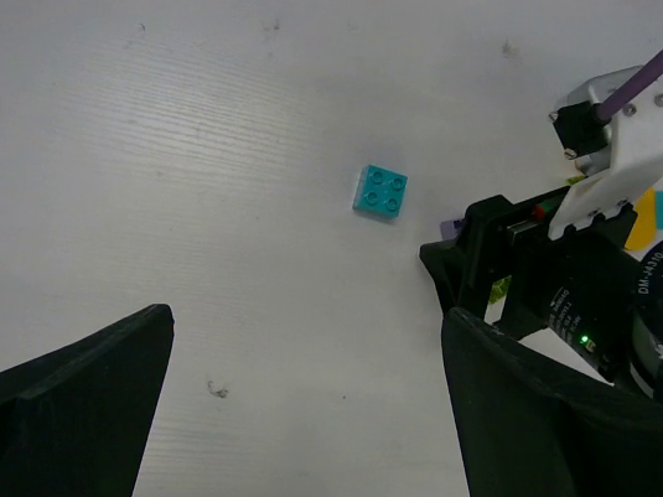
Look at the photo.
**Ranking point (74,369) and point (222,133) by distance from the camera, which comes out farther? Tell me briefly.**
Point (222,133) is further away.

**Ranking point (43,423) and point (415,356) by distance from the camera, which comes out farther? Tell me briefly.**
Point (415,356) is further away.

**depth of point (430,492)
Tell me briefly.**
Close to 376 mm.

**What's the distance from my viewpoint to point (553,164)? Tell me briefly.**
Roughly 408 mm from the viewpoint.

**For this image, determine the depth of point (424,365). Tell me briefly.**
Depth: 378 mm.

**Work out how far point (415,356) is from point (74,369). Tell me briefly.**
Somewhere around 313 mm.

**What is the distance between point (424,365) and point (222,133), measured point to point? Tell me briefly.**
About 233 mm, straight-line.

